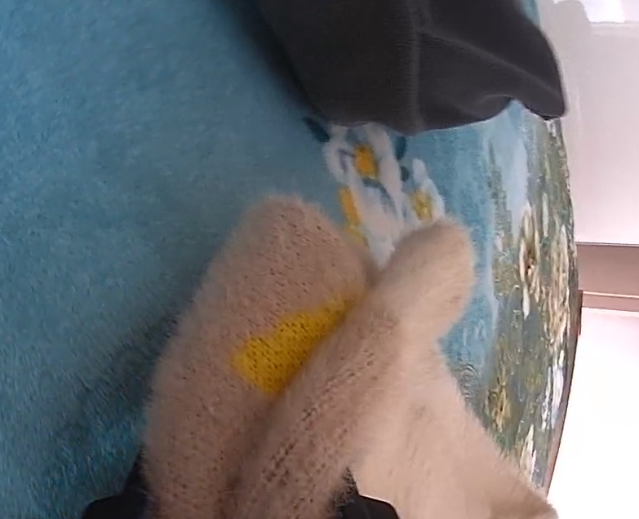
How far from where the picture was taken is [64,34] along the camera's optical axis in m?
0.132

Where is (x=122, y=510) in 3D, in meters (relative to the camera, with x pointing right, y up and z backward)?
(-0.039, -0.050, -0.086)

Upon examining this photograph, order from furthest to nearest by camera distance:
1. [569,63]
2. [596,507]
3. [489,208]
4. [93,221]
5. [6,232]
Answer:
[596,507] → [569,63] → [489,208] → [93,221] → [6,232]

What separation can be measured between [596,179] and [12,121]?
1885 millimetres

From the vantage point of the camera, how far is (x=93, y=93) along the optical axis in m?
0.142

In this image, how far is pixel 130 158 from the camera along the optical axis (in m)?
0.155

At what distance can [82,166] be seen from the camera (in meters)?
0.139

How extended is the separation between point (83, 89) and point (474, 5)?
0.182 m

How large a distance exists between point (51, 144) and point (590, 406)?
2.818 m

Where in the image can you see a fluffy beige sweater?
[291,404]

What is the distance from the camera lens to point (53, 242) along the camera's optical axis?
13.1cm

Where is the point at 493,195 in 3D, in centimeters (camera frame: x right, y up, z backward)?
(19.4, 7.4, -53.4)

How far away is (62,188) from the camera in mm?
133

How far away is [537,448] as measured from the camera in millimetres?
944

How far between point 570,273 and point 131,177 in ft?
4.699

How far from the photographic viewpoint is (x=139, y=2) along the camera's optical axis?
15.6 cm

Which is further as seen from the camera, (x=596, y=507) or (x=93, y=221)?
(x=596, y=507)

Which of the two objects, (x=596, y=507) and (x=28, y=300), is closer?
(x=28, y=300)
